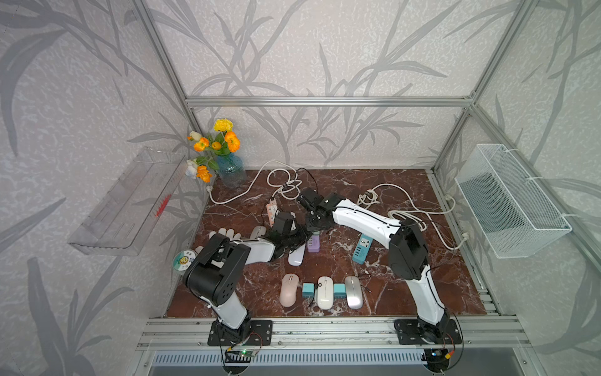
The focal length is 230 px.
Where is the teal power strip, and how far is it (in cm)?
(360, 255), 89.5 cm
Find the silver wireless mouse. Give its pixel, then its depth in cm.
(353, 286), 82.7 cm
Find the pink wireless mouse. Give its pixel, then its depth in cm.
(290, 282), 82.8 cm
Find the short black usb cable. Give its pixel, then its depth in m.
(361, 275), 0.874 m
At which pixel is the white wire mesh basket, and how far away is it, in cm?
(496, 194), 86.2 cm
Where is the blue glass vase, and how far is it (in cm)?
(232, 174), 108.5 cm
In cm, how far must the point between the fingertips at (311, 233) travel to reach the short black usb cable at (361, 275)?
24.9
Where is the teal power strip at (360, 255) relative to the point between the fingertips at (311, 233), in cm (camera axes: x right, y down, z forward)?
18.8, 7.7, -5.0
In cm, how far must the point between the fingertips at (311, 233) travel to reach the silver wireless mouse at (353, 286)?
25.5
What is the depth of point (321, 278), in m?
0.857
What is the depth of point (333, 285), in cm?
83.6
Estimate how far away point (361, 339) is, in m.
0.743
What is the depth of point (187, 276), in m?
0.478
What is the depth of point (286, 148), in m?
1.187
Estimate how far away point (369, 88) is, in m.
0.946
